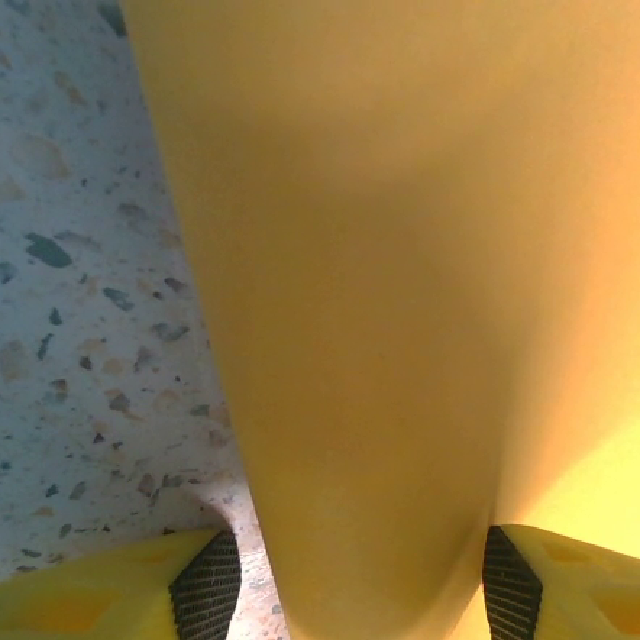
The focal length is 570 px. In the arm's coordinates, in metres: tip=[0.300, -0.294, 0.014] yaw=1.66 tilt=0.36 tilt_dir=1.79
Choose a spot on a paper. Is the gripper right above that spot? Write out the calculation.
Paper: at (464, 258)
Spot straight below the gripper: (352, 545)
Gap right in the image ≈ 0.017 m
Gap up in the image ≈ 0.048 m
Image right, in the arm's axes = (cos(yaw), sin(yaw)) = (cos(1.66), sin(1.66)) = (-0.089, 0.996)
Image up, in the arm's axes = (-sin(yaw), cos(yaw)) = (-0.996, -0.089)
Move = gap right · image right + gap up · image up = 0.017 · (-0.089, 0.996) + 0.048 · (-0.996, -0.089) = (-0.049, 0.013) m
Goal = tip + move = (0.300, -0.294) + (-0.049, 0.013) = (0.251, -0.281) m
Distance to move = √((-0.049)² + 0.013²) = 0.051 m
Lined up (within 0.02 m)? 0.051 ≥ 0.02, so no
